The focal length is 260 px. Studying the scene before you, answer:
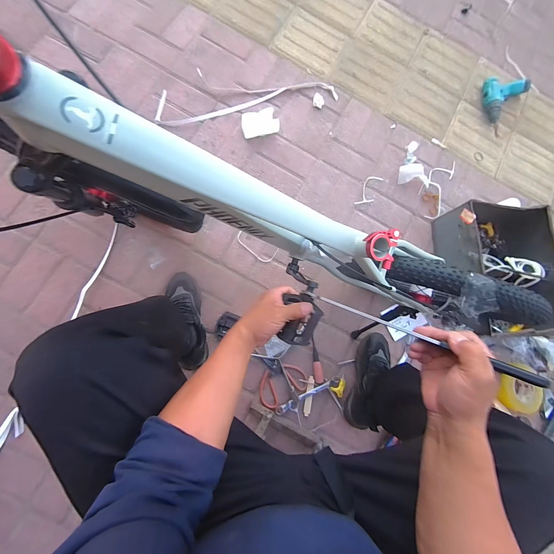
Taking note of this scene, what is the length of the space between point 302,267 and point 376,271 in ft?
1.373

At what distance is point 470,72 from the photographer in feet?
3.511

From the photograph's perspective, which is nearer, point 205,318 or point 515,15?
point 205,318

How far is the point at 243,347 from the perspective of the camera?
1.358ft

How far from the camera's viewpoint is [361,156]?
3.072ft

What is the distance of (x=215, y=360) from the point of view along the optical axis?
392 mm

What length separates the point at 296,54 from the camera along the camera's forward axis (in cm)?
97.4

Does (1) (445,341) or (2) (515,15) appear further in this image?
(2) (515,15)

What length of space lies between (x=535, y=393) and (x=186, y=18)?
173.3 cm

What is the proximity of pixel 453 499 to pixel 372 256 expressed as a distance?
0.303 meters

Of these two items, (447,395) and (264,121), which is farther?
(264,121)

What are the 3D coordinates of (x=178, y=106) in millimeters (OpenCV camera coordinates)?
(-329, -574, 879)

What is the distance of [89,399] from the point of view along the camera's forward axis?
0.999 ft

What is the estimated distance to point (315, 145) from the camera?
0.938 metres

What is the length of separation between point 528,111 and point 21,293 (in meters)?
1.924

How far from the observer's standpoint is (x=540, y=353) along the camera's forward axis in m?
0.867

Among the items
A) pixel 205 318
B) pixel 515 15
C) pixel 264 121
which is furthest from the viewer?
pixel 515 15

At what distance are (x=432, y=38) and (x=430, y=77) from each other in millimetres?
180

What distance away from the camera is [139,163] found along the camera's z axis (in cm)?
25.6

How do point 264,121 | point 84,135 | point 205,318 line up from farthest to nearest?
point 264,121 > point 205,318 > point 84,135

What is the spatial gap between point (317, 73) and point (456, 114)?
22.11 inches

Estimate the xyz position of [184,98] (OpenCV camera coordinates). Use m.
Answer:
(-0.313, -0.607, 0.888)

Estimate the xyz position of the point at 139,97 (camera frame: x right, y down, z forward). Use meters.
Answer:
(-0.456, -0.594, 0.867)
